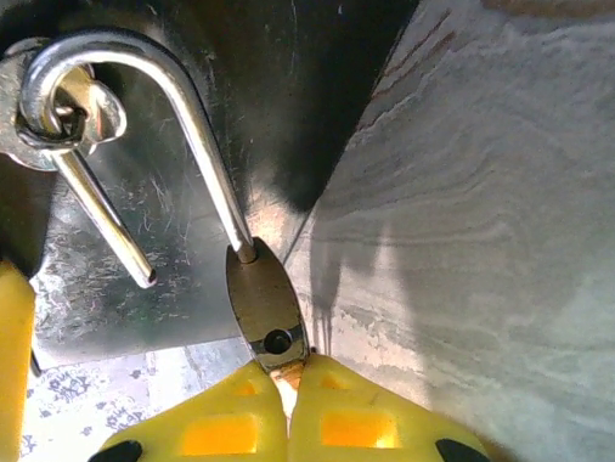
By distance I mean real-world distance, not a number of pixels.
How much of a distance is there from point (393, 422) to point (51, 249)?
3.37 inches

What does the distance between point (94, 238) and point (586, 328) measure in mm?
99

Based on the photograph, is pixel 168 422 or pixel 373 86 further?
pixel 373 86

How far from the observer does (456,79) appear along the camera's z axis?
7.1cm

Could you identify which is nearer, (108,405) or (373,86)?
(373,86)

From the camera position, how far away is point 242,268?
0.330ft

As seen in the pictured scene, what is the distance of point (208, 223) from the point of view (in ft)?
0.379

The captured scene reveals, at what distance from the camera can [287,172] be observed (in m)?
0.105

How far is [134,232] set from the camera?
0.113 metres

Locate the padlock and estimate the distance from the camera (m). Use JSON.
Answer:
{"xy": [267, 313], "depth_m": 0.096}

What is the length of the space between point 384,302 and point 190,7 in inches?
2.51

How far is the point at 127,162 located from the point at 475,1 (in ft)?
0.227

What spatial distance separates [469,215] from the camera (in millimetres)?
72

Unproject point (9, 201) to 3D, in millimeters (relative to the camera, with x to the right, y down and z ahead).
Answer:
(-62, -6, 94)

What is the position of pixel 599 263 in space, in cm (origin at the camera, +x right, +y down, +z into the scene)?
(3.2, 0.4, 5.4)

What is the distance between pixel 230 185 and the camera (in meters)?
0.091

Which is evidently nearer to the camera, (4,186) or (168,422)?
(168,422)

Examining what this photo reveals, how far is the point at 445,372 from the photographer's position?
8.0 cm
